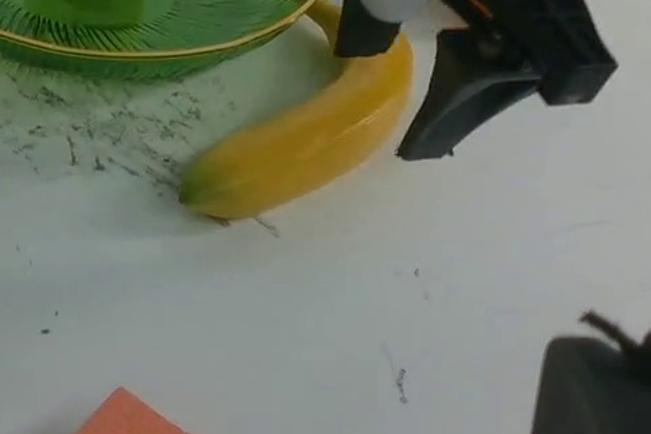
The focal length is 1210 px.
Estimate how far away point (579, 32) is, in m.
0.412
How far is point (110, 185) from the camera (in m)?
0.544
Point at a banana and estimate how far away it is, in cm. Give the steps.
Pixel: (281, 157)
Edges: (287, 110), (332, 180)
Size in pixels = sqrt((332 - 287)**2 + (180 - 110)**2) = 83 px
True size ~ 3.7 cm
Distance from the camera = focal length * true size / size in pixels = 1210 * 3.7 / 83 = 53.9 cm
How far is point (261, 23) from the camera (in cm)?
60.3
